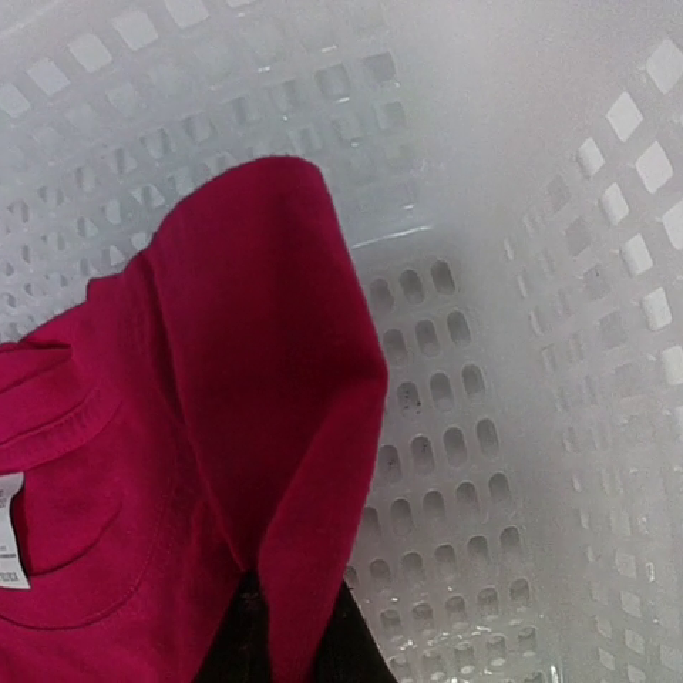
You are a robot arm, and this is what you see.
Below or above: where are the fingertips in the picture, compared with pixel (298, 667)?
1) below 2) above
2
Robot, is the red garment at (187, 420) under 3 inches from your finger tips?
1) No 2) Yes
2
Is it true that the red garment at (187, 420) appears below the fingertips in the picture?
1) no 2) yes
1
